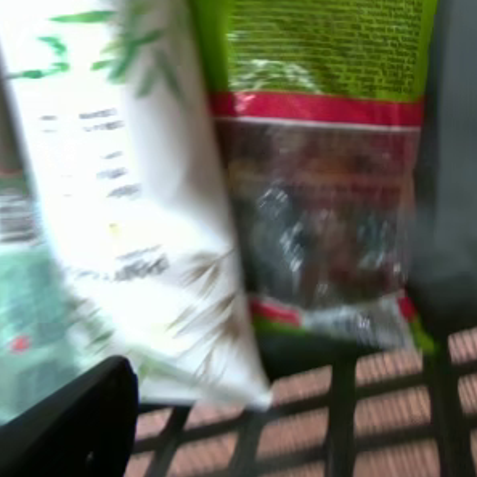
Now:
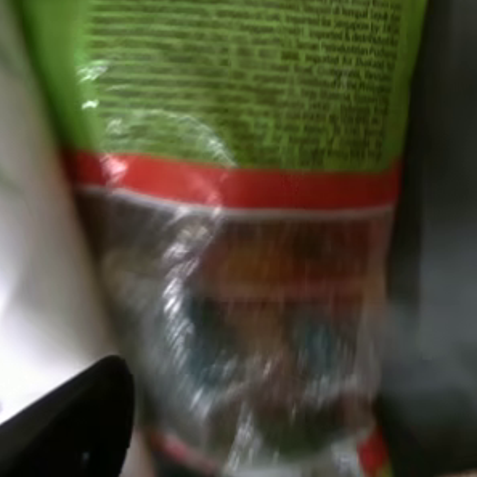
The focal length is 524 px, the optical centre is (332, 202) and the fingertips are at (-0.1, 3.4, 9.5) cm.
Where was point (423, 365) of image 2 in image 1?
[440, 258]
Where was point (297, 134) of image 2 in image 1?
[360, 74]
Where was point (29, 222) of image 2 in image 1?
[195, 129]
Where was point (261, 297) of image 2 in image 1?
[336, 185]
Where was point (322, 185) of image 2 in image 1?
[375, 108]
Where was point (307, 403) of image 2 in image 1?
[362, 267]
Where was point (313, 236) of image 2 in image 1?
[369, 144]
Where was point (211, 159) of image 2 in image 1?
[306, 91]
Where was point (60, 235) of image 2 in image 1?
[207, 145]
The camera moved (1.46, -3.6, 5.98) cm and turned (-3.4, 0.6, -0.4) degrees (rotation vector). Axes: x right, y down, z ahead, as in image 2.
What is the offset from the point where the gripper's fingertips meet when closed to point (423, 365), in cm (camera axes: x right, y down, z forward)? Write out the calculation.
Match in image 1: (440, 258)
Lens distortion: small
Corrected for the turn = (440, 258) rotated by (3.4, -0.6, 0.4) degrees = (434, 227)
Disparity in y = 227 - 365 = -138 px
Pixels from centre = 227 - 202 = 25 px
Depth = (focal length * move down - pixels from centre * move ahead) / disparity = (524 * (-3.6) - 25 * 5.98) / (-138) = (-1886.4 - 149.5) / (-138) = -2035.9 / (-138) = 14.8 cm
Right of the camera = (x - centre x) * depth / focal length = (423 - 332) * 14.8 / 524 = 2.6 cm
Down from the camera = (y - centre y) * depth / focal length = (365 - 202) * 14.8 / 524 = 4.6 cm
From the fingertips = (right, down, depth) - fingertips = (2.6, 4.6, 14.8) - (-0.1, 3.4, 9.5) = (2.7, 1.2, 5.3) cm
Would closing now pinch that exact spot? no
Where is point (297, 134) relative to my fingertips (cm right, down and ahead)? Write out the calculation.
Match in image 1: (360, 74)
Lens distortion: small
Corrected for the turn = (360, 74) rotated by (3.4, -0.6, 0.4) degrees = (356, 41)
Disparity in y = 41 - 134 = -93 px
Pixels from centre = 41 - 202 = -161 px
Depth = (focal length * move down - pixels from centre * move ahead) / disparity = (524 * (-3.6) - (-161) * 5.98) / (-93) = (-1886.4 - (-962.78)) / (-93) = -923.62 / (-93) = 9.9 cm
Right of the camera = (x - centre x) * depth / focal length = (297 - 332) * 9.9 / 524 = -0.7 cm
Down from the camera = (y - centre y) * depth / focal length = (134 - 202) * 9.9 / 524 = -1.3 cm
From the fingertips = (right, down, depth) - fingertips = (-0.7, -1.3, 9.9) - (-0.1, 3.4, 9.5) = (-0.6, -4.7, 0.4) cm
Would closing now pinch that exact spot? no
